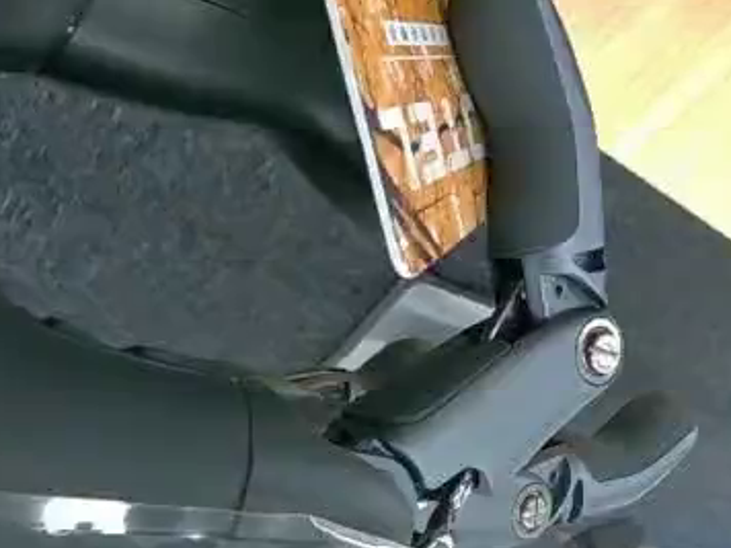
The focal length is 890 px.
pixel (58,276) distance to camera (feet) = 4.1
spatial distance pixel (705,72) to pixel (70,193) (feet) = 3.3
3D dist pixel (641,255) to pixel (352,267) (feet) = 1.7
pixel (352,267) z distance from camera (feet) = 4.5
